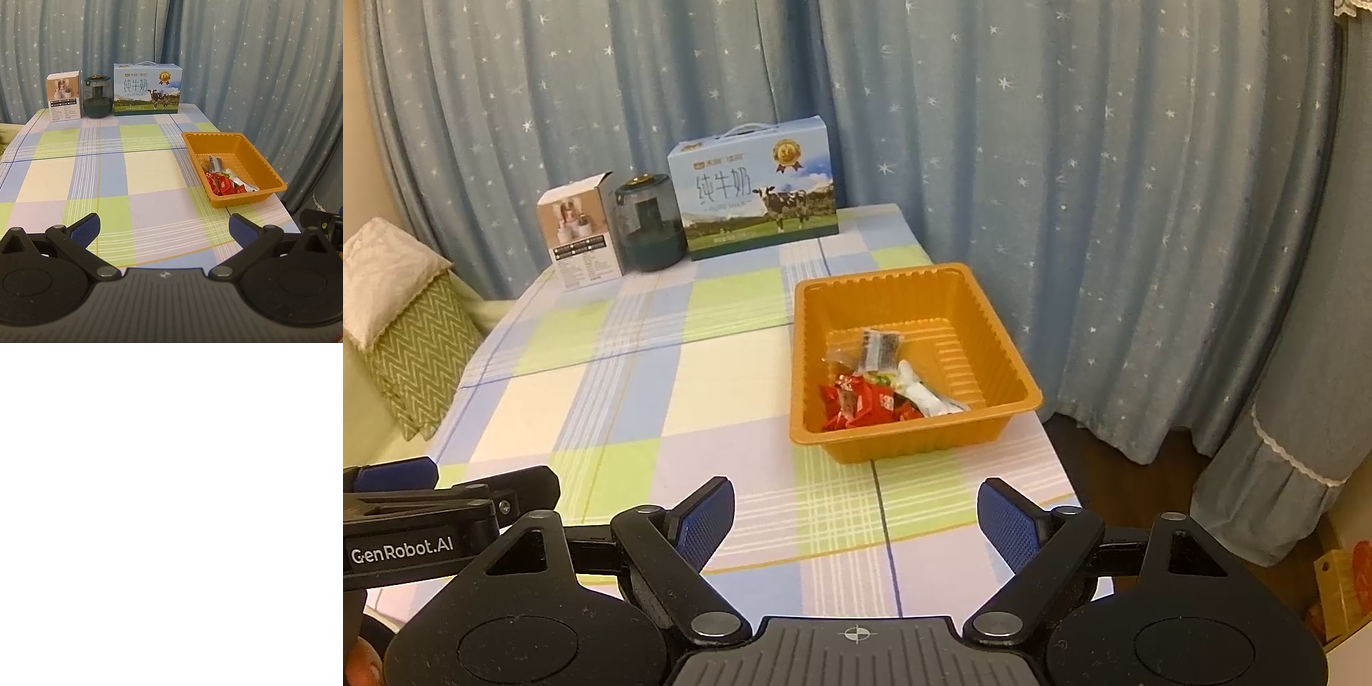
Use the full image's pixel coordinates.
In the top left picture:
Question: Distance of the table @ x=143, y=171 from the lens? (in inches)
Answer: 20.5 in

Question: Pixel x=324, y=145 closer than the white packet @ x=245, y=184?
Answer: no

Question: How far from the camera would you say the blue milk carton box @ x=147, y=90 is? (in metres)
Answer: 0.736 m

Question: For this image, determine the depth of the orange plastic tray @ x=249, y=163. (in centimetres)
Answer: 56.3 cm

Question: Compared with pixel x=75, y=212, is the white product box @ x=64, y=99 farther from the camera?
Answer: yes

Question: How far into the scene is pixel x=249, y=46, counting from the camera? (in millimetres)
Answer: 785 mm

